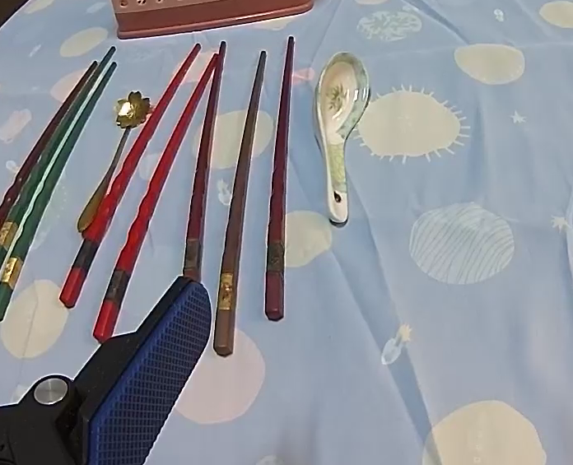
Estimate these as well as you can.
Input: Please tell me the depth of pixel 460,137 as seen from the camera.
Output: Maybe 27.6 centimetres.
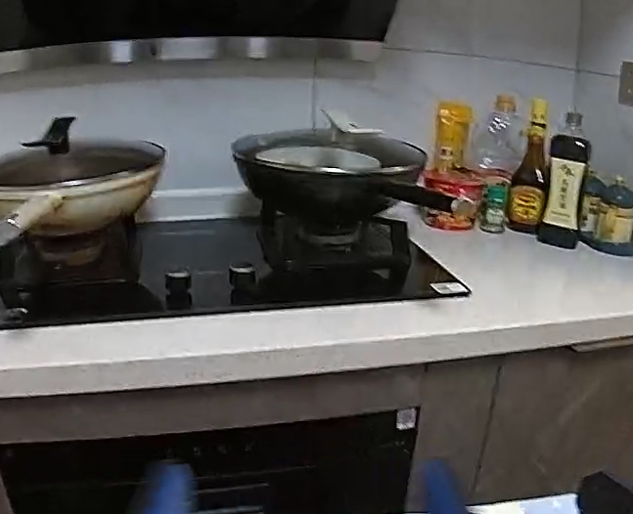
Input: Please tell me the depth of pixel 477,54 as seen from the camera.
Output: Maybe 126.8 centimetres.
